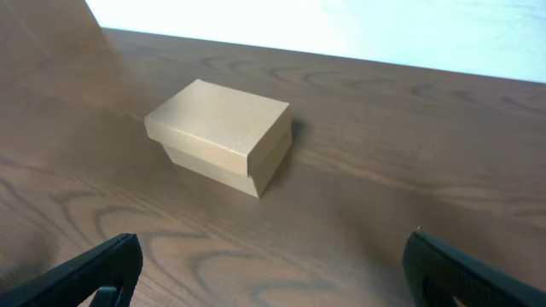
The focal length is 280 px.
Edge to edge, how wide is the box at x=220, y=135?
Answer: 159 millimeters
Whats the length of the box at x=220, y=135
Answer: 227 millimeters
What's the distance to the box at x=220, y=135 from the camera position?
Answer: 402 millimeters
